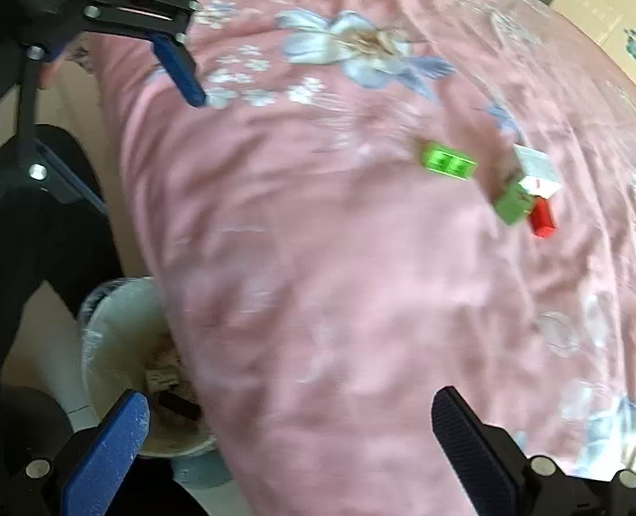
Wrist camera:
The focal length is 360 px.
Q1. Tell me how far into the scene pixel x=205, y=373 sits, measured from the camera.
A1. 25.9 centimetres.

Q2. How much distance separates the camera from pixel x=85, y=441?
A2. 6.7 centimetres.

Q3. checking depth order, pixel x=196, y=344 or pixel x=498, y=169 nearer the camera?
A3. Pixel x=196, y=344.

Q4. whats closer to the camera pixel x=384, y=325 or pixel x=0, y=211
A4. Pixel x=384, y=325.

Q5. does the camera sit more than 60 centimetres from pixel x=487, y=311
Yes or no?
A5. No.

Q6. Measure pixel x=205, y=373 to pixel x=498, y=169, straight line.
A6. 35.5 centimetres.

